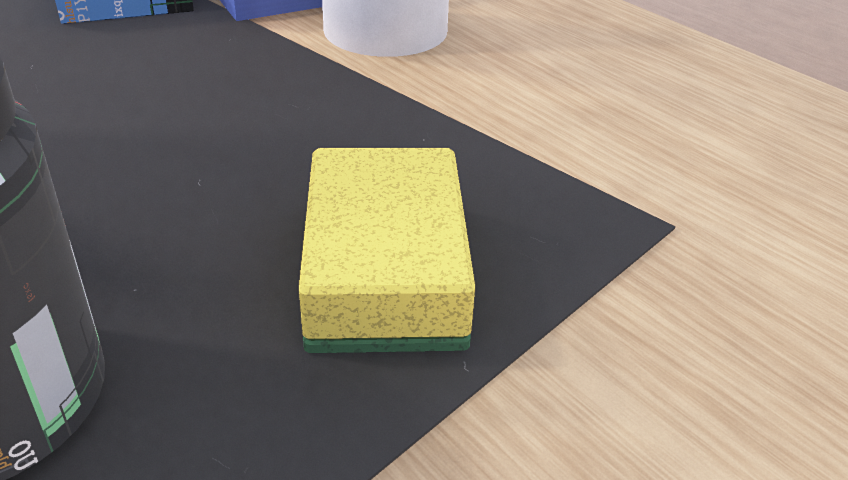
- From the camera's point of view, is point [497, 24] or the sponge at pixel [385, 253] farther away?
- point [497, 24]
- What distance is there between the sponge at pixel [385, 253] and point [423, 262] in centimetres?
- 1.4 centimetres
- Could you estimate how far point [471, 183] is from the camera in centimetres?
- 37.5 centimetres
